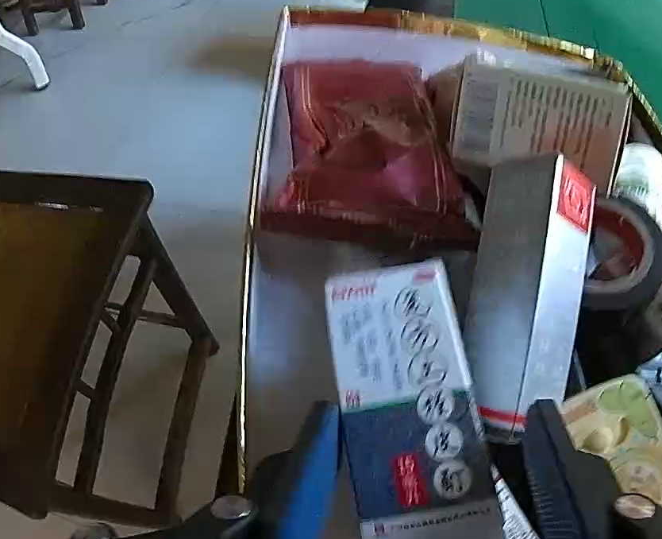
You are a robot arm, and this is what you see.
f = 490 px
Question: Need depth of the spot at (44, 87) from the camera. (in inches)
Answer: 57.5in.

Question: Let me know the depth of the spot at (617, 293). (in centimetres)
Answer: 15.7cm.

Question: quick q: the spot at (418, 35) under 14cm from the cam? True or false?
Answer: False.

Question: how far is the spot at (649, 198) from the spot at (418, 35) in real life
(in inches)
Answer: 6.6in.

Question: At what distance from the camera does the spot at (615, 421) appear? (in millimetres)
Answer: 143mm.

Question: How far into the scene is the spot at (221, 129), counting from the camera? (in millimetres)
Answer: 1307mm.

